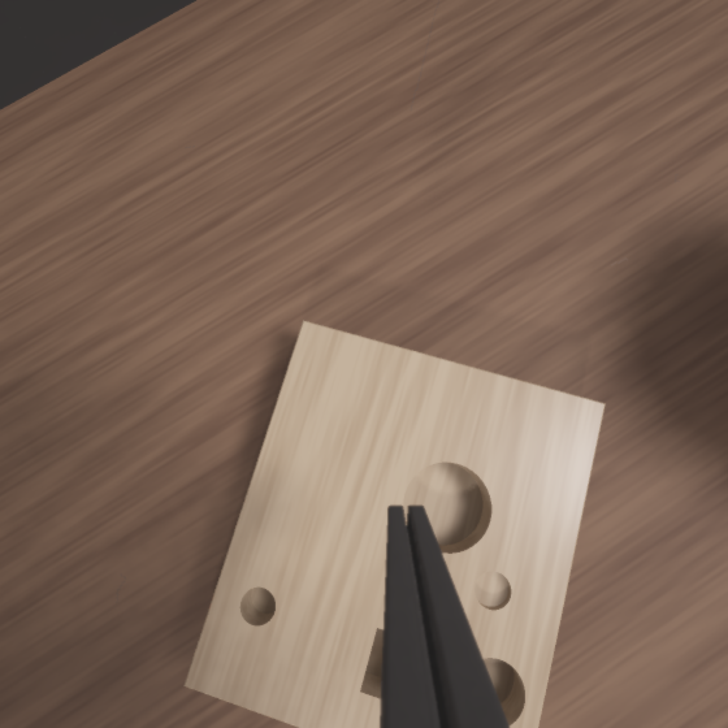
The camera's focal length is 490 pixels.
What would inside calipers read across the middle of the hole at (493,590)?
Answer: ~12 millimetres
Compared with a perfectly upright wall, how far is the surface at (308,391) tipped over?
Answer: ~90 deg
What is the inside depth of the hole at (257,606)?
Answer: ~13 millimetres
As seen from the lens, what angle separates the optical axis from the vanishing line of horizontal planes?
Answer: ~79 deg
